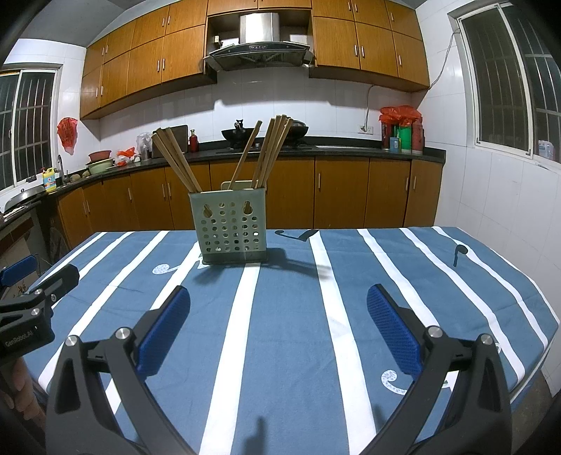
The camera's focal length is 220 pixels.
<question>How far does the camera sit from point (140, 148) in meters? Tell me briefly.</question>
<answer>Point (140, 148) appears at a camera distance of 1.82m.</answer>
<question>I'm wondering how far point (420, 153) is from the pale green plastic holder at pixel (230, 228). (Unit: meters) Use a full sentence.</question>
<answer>The pale green plastic holder at pixel (230, 228) and point (420, 153) are 2.10m apart.</answer>
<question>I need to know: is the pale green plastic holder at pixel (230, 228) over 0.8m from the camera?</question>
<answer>No.</answer>
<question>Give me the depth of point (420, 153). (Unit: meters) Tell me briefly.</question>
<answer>The camera's distance to point (420, 153) comes out to 1.68m.</answer>
